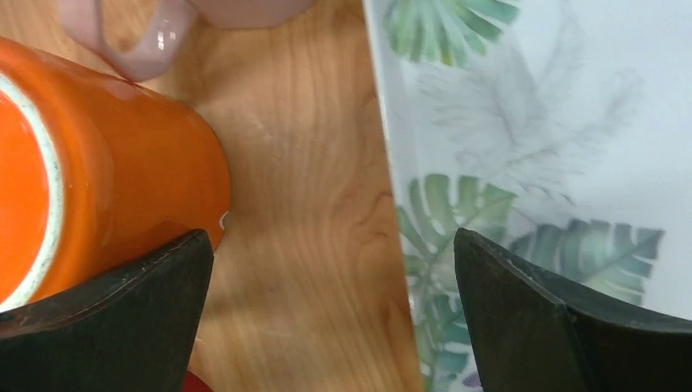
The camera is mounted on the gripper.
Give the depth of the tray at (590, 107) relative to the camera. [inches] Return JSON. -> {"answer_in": 6.3}
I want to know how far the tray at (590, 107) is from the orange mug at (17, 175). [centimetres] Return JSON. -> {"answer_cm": 18.2}
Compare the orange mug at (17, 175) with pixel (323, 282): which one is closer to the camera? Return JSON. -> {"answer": "orange mug at (17, 175)"}
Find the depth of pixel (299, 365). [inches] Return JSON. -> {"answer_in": 6.9}
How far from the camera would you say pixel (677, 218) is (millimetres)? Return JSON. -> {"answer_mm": 159}
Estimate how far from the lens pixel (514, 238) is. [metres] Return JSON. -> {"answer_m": 0.164}
